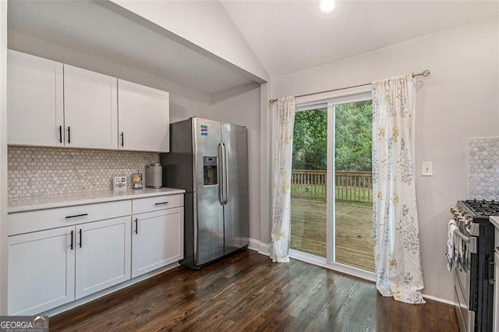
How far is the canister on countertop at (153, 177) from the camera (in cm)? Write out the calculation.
Edge pixels: (153, 163), (153, 188)
Physical size ≈ 31.1 cm
Apparent size = 188 - 163 = 25 px
Focal length ≈ 230 px
Distance from the camera = focal length · physical size / apparent size = 230 · 31.1 / 25 = 286.1 cm
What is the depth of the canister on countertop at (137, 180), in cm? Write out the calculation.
Edge pixels: (137, 170), (137, 188)
Physical size ≈ 22.5 cm
Apparent size = 188 - 170 = 18 px
Distance from the camera = focal length · physical size / apparent size = 230 · 22.5 / 18 = 287.5 cm
